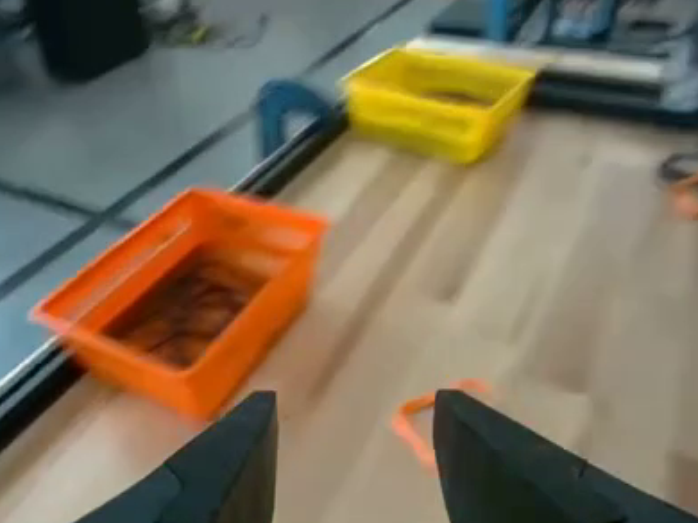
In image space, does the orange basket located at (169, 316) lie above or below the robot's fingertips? Above.
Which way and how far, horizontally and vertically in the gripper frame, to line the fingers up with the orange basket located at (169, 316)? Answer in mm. Left by 104 mm, then down by 74 mm.
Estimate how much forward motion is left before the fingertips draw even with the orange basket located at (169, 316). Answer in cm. Approx. 26.5 cm.
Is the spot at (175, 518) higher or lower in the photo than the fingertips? Lower.
